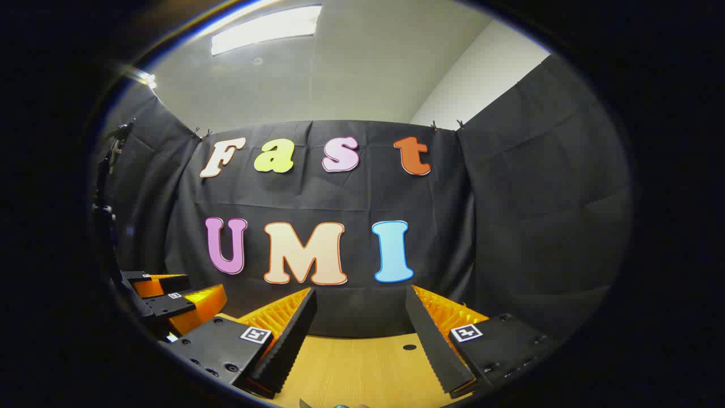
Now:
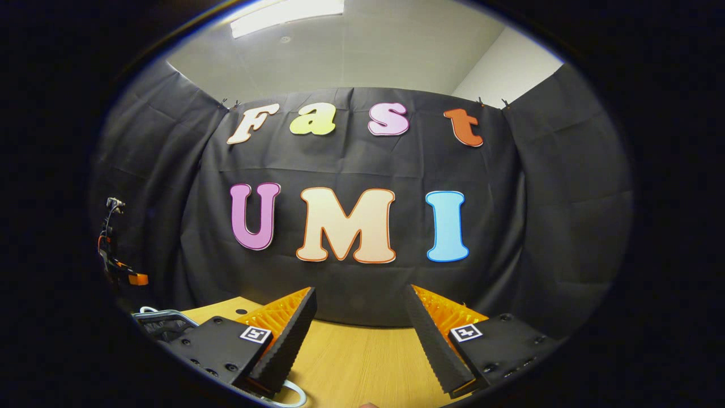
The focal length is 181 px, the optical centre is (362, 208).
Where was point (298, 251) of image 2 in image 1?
[265, 276]
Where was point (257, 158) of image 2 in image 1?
[226, 193]
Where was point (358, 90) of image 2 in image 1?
[316, 124]
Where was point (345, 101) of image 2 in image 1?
[304, 137]
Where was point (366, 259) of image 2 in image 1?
[321, 281]
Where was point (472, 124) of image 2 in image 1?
[421, 152]
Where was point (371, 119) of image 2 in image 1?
[325, 155]
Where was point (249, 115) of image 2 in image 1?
[219, 148]
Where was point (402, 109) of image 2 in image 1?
[354, 143]
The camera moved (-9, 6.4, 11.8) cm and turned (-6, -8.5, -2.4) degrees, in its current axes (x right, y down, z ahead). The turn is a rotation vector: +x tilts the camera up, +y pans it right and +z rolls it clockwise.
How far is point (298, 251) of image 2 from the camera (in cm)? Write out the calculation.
Same point in image 1: (265, 276)
Lens distortion: too large to triangulate
Depth by eye ≈ 63.3 cm
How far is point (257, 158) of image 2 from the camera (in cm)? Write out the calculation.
Same point in image 1: (226, 193)
Lens distortion: too large to triangulate
Depth by eye ≈ 72.8 cm
